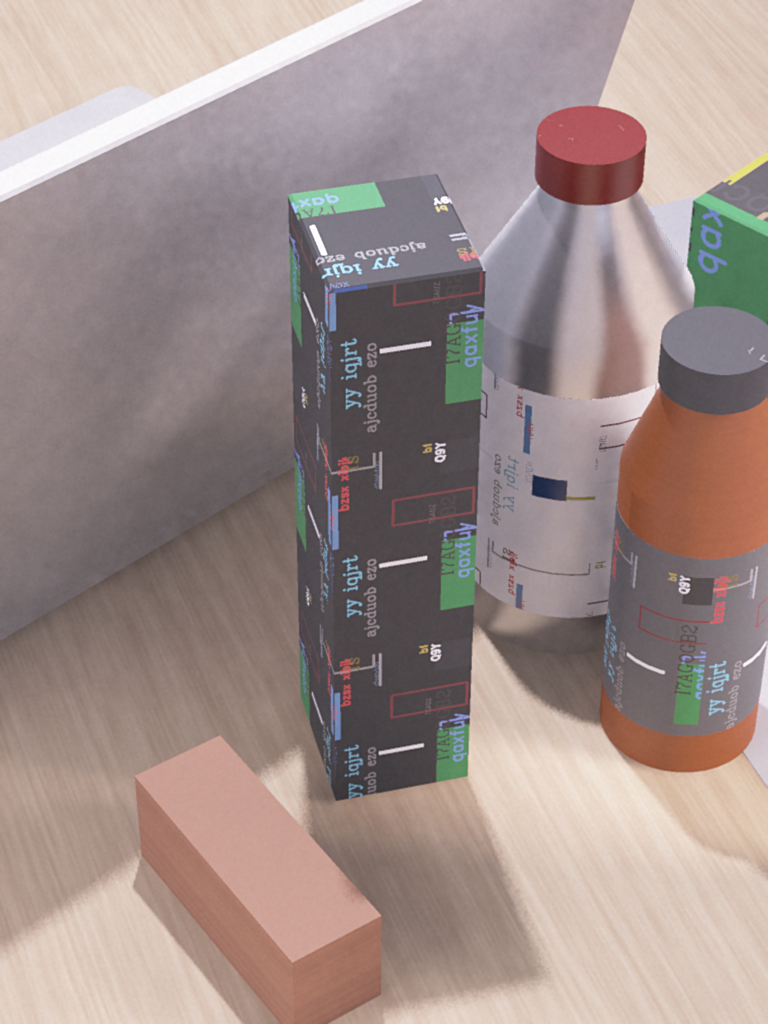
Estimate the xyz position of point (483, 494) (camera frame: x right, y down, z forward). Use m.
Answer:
(0.029, -0.005, 0.752)

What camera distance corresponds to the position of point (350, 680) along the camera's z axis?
0.70 m

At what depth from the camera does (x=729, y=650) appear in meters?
0.71

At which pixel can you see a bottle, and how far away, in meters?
(692,551), 0.682 meters

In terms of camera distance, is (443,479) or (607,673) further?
(607,673)

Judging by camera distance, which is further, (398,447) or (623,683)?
(623,683)

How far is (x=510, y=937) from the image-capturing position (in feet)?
2.26

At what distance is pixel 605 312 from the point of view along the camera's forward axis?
0.70m

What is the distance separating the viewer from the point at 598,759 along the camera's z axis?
741 mm

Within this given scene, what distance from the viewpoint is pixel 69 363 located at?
27.12 inches

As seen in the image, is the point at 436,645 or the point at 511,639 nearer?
the point at 436,645

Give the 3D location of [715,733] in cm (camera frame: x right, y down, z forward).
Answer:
(9.4, 6.3, 72.8)

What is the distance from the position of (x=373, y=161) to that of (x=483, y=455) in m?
0.09

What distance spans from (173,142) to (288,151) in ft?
0.17

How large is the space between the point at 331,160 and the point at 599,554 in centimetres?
14.0

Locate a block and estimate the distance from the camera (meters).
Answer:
(259, 886), 0.662 meters

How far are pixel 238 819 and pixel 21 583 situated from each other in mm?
122

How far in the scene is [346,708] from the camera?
27.72 inches

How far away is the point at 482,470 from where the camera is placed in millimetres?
747
